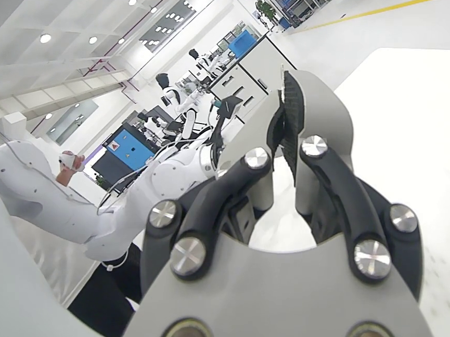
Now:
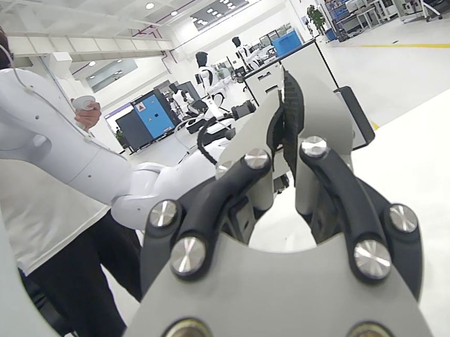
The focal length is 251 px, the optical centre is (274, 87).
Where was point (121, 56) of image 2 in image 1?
[77, 100]
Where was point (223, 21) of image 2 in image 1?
[175, 36]
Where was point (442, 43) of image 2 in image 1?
[382, 7]
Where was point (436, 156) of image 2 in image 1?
[362, 110]
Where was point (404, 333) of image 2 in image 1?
on the gripper
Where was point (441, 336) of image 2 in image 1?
hidden
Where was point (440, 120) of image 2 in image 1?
[365, 81]
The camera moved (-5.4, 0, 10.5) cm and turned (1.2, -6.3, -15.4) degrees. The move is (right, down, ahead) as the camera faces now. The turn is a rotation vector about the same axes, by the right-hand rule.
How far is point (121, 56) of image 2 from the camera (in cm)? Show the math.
Same point in image 1: (77, 100)
Lens distortion: too large to triangulate
Depth by eye ~ 598.3 cm
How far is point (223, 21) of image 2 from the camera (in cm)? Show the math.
Same point in image 1: (175, 36)
Lens distortion: small
Corrected for the turn = (175, 36) rotated by (-1.2, 6.3, 15.4) degrees = (221, 23)
Disparity in x = 221 - 223 = -2 px, too small to triangulate
Depth by eye ~ 634.7 cm
